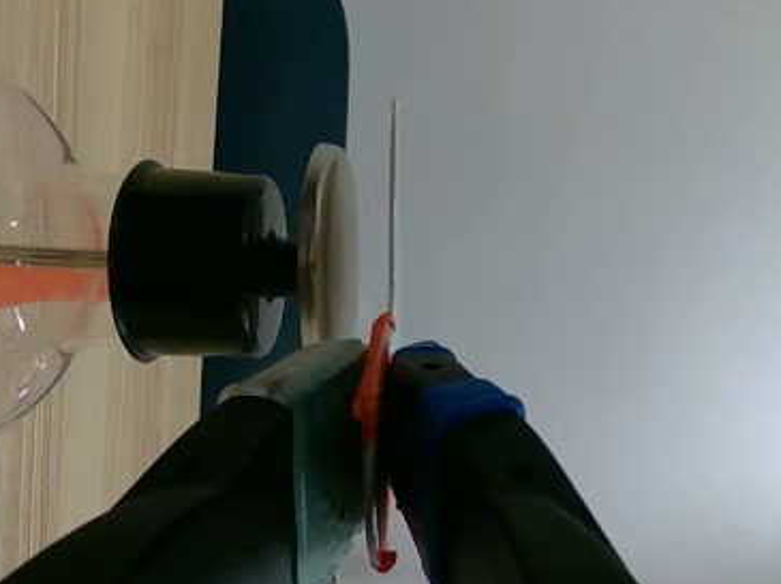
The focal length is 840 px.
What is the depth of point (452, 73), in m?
1.121
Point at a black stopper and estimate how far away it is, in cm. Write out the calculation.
Pixel: (202, 257)
Edges: (202, 172), (202, 354)
Size in the image = 354 − 172 = 182 px
Physical size ≈ 3.4 cm
Depth = focal length × physical size ÷ size in the image = 840 × 3.4 ÷ 182 = 15.7 cm
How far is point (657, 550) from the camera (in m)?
2.290
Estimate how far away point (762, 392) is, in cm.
165.0
